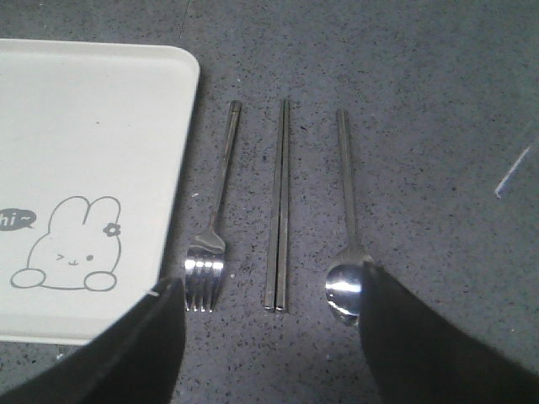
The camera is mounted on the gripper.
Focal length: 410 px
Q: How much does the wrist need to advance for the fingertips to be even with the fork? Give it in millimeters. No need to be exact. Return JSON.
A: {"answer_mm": 146}
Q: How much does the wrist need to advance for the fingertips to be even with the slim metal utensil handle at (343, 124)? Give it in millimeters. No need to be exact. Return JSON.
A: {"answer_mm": 248}
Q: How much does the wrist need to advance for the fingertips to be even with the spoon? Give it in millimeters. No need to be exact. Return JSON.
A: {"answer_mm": 138}
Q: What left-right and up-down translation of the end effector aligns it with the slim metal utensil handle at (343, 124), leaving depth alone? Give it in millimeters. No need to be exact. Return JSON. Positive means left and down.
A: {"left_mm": -59, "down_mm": -3}
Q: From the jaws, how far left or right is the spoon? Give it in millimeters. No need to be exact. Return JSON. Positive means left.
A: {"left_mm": -46}
